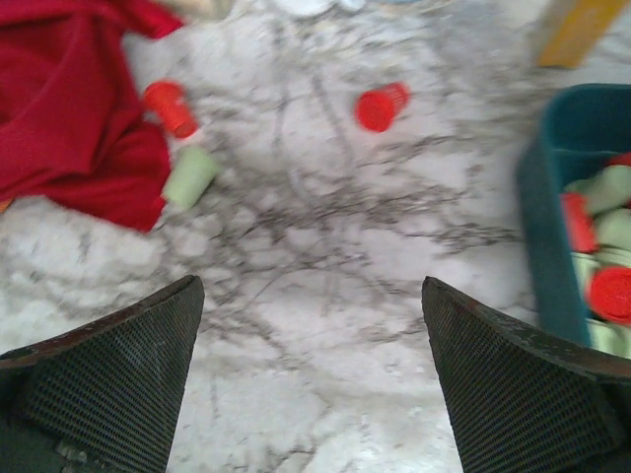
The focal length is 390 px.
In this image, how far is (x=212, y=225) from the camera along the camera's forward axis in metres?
0.30

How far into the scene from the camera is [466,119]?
1.141 ft

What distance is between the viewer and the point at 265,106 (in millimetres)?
350

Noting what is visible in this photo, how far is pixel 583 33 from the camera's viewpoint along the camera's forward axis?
1.101 ft

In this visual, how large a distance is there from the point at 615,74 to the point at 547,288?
26.1 centimetres

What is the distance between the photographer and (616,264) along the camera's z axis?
259 millimetres

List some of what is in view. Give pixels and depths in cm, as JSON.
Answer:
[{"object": "red cloth", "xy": [68, 108], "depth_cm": 26.0}, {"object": "red capsule", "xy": [380, 106], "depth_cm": 31.4}, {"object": "basket", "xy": [547, 227], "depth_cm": 25.7}]

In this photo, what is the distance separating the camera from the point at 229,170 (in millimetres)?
323

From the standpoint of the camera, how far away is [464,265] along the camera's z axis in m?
0.29

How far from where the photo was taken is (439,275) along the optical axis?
29.0cm

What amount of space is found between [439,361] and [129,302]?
23.1 centimetres

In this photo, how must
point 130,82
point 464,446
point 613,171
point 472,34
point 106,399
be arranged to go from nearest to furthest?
1. point 106,399
2. point 464,446
3. point 613,171
4. point 130,82
5. point 472,34

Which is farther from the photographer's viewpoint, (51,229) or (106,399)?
(51,229)

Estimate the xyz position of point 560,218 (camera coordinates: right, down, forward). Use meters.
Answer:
(0.152, -0.012, 0.237)

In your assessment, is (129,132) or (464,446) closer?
(464,446)

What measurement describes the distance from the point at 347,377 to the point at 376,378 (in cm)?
1.9

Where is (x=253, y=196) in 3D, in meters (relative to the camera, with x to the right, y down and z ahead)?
(-0.050, -0.034, 0.314)

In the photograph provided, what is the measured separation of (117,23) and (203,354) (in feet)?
0.96
